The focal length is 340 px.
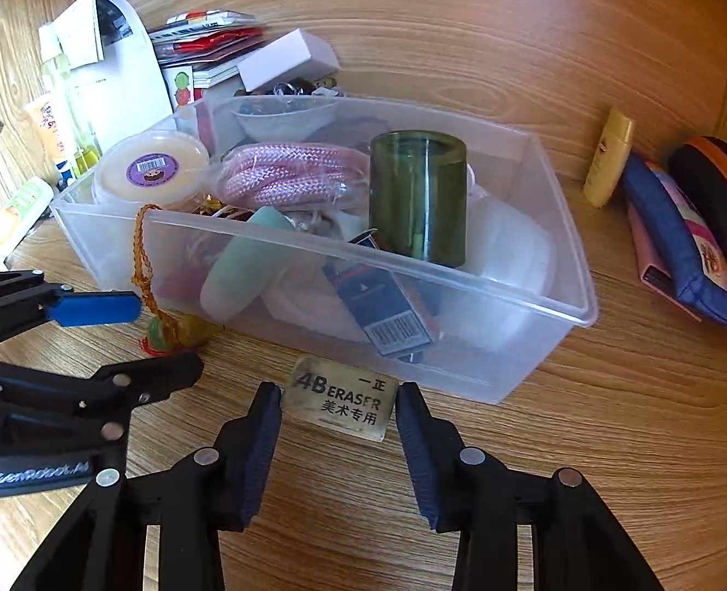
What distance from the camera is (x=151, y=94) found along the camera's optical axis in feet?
0.71

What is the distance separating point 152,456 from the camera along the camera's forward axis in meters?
0.12

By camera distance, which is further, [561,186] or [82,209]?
[561,186]

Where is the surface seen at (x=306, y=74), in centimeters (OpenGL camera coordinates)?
(-4.8, 20.5, -26.1)

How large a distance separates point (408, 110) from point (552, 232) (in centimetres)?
12.8

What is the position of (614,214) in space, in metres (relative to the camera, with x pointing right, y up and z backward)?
(0.258, 0.085, -0.268)

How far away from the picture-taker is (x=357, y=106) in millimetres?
205

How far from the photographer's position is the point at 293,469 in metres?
0.12

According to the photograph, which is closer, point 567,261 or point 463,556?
point 463,556

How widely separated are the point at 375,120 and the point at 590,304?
0.596 ft

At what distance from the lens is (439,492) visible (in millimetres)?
66

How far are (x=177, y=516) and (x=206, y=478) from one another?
1.5 cm

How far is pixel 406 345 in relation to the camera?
128 mm

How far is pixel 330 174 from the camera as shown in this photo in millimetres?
143

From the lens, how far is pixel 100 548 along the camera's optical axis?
1.41 inches

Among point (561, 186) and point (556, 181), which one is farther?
point (561, 186)

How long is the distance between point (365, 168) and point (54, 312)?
17.1 centimetres

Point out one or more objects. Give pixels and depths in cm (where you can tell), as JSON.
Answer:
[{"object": "bin", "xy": [505, 279]}, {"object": "worktop", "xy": [587, 465], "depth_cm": 12.0}, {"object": "eraser", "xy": [341, 400], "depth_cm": 11.6}]
